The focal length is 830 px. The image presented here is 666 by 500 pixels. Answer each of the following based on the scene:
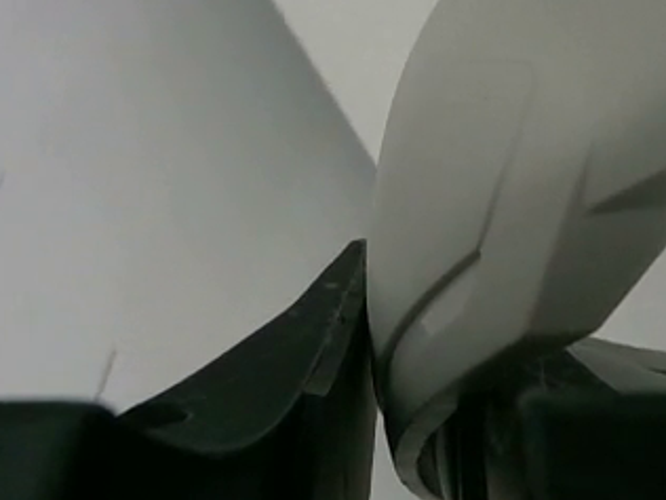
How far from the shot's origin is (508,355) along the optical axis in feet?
0.273

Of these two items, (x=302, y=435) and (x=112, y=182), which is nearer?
(x=302, y=435)

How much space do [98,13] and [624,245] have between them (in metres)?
0.493

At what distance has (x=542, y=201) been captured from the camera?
78mm

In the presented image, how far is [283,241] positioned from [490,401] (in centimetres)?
45.5

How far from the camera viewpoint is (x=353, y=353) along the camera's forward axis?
0.339 feet

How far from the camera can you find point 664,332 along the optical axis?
349mm

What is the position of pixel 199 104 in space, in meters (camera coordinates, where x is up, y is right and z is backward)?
(0.092, -0.083, -0.527)

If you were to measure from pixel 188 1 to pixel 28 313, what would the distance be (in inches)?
8.54

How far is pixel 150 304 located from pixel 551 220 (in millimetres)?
432

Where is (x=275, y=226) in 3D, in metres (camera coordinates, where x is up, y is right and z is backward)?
(0.015, -0.035, -0.529)

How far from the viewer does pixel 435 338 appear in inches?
3.59

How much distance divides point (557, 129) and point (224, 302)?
1.439 ft

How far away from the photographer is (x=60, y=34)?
1.650ft

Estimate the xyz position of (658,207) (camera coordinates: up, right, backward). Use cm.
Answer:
(0.4, 2.9, -7.1)

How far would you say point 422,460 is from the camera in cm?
10.9

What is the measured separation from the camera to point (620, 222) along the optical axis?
73 mm

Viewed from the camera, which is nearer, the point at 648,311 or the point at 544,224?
the point at 544,224

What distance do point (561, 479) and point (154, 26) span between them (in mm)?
530

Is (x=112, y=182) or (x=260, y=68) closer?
(x=112, y=182)

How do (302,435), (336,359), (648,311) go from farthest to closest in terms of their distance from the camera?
(648,311) → (336,359) → (302,435)

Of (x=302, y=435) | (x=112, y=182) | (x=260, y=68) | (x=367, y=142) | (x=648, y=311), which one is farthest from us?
(x=260, y=68)

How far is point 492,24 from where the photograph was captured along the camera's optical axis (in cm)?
9.2
